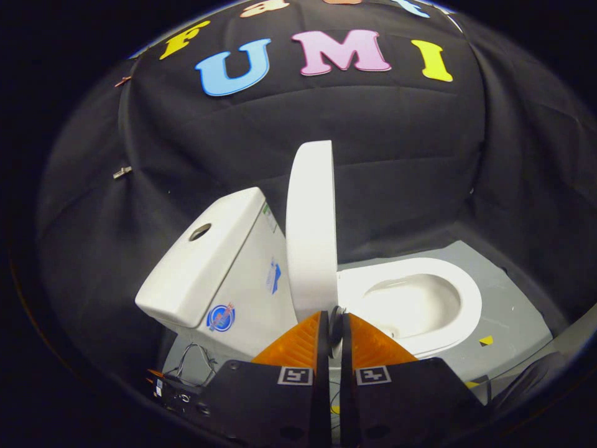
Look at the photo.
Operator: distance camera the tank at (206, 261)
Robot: about 24.5 centimetres
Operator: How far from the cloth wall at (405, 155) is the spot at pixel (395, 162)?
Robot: about 5.9 centimetres
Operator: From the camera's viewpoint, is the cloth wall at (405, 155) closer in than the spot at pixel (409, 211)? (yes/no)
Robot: yes
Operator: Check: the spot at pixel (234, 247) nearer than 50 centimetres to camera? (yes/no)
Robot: yes
